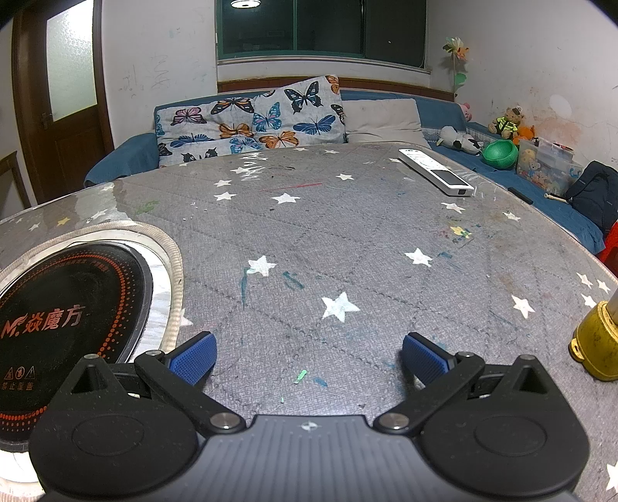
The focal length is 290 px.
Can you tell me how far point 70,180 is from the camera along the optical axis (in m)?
1.69

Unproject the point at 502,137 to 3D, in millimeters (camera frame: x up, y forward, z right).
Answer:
(928, 1557, 1382)

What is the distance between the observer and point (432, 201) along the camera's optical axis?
30.8 cm

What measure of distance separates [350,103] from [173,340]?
1.83 m

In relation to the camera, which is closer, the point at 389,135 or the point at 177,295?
the point at 177,295

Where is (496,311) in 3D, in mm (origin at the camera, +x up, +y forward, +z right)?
(-31, 170, 132)

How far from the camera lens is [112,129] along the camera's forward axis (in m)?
1.46

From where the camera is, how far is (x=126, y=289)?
19.6 centimetres

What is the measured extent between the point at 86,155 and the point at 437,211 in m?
2.48

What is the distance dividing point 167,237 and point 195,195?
9.4cm

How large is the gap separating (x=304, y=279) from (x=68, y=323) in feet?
0.63

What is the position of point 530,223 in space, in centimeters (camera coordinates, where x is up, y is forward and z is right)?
(5.6, 28.2, 28.1)

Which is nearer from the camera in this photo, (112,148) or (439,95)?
(112,148)

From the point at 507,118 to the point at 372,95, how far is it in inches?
41.14

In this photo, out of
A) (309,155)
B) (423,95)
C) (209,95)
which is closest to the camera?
(309,155)

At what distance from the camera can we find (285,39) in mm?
1948

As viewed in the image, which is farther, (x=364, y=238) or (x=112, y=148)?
(x=112, y=148)

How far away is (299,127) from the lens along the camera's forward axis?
154.5 centimetres

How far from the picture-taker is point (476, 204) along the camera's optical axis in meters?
0.31

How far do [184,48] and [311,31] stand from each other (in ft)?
4.22

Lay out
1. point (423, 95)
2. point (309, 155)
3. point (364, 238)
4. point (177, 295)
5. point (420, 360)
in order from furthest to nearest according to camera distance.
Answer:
point (423, 95), point (309, 155), point (364, 238), point (177, 295), point (420, 360)

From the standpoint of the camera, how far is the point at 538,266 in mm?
212

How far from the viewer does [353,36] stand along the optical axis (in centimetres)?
206.0
